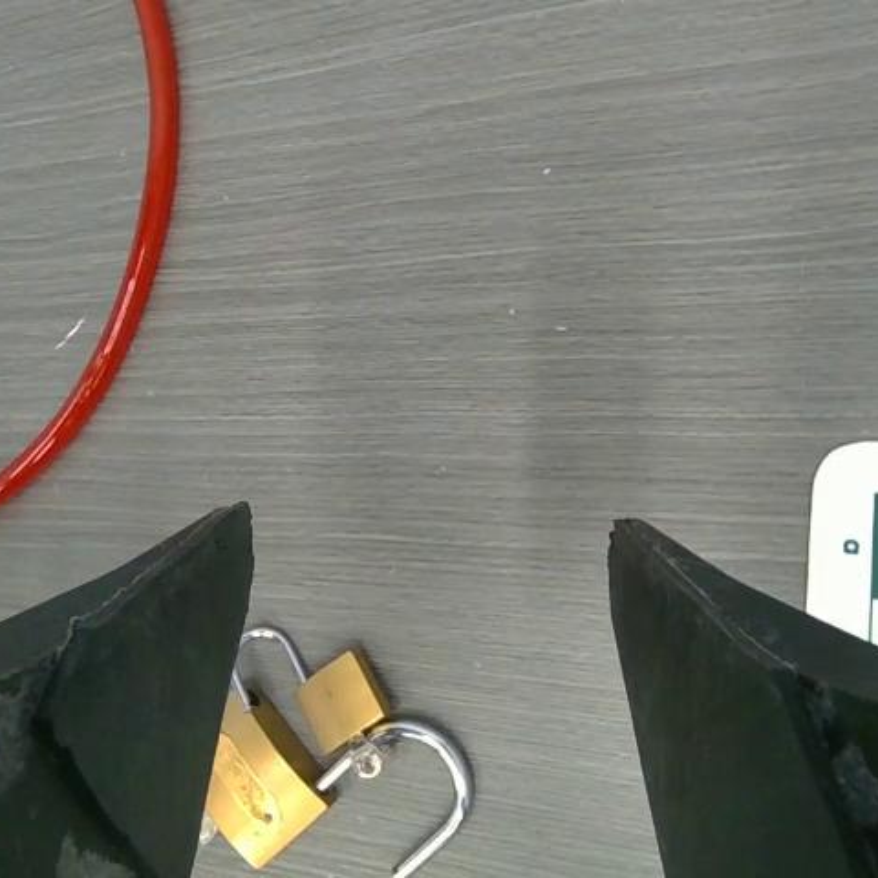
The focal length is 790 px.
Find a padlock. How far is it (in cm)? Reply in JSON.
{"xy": [344, 703], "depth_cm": 33.5}
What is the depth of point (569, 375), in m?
0.316
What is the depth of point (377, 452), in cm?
34.5
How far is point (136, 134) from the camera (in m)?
0.396
